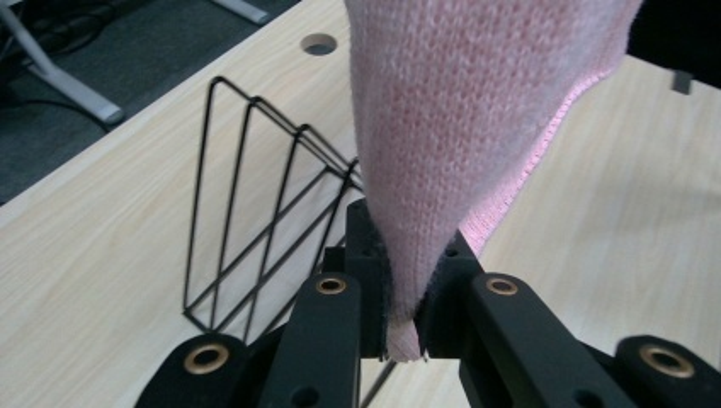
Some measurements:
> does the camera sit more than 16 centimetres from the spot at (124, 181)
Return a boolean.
true
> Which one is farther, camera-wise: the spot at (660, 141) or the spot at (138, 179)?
spot at (660, 141)
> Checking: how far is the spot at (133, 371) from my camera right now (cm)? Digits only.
27.6
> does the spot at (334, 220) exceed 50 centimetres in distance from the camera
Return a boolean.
false
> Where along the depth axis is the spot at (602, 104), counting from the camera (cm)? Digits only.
47.0
